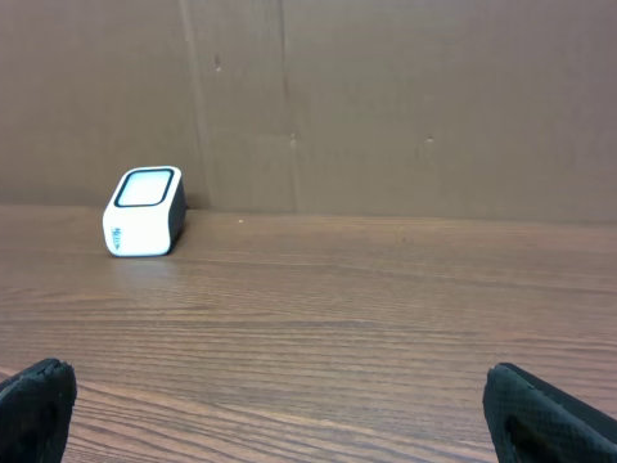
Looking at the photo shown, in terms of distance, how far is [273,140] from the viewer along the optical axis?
24.42 inches

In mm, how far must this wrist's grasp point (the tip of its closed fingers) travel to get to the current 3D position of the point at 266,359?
284

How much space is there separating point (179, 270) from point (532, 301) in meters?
0.394

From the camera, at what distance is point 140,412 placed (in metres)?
0.318

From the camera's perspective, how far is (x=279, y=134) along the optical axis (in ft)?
2.013

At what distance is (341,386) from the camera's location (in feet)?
1.098

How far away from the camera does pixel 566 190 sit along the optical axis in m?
0.562

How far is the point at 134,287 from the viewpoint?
48.2 cm

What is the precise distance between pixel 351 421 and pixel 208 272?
0.876 feet

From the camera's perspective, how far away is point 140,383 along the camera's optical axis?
34.5 centimetres

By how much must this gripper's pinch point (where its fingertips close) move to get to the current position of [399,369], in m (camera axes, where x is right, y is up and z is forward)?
(0.080, -0.080, 0.255)

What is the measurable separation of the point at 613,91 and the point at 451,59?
187mm

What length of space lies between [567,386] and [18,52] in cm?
85.8

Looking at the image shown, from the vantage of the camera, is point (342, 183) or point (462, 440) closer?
point (462, 440)

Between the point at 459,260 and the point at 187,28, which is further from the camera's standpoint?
the point at 187,28

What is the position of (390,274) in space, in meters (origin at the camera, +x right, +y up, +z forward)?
(0.093, -0.049, 0.483)

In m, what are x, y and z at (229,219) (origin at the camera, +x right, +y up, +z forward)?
(-0.125, 0.019, 0.652)

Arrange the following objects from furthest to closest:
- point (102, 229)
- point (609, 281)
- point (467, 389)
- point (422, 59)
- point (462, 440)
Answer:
point (102, 229) → point (422, 59) → point (609, 281) → point (467, 389) → point (462, 440)

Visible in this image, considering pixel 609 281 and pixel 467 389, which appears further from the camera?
pixel 609 281

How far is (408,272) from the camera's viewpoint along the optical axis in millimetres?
484

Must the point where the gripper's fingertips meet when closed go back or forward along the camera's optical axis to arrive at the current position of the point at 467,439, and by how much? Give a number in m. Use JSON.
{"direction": "forward", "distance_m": 0.194}

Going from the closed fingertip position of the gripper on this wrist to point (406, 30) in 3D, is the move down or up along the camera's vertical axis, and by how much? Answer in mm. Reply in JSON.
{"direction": "up", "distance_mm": 283}

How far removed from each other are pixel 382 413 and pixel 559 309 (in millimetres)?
221

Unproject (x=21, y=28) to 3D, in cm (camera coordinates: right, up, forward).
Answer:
(-45.9, 32.4, 63.6)

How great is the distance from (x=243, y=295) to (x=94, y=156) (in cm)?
44.4

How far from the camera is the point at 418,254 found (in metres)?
0.521

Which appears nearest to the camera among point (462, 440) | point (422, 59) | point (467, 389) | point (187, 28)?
point (462, 440)
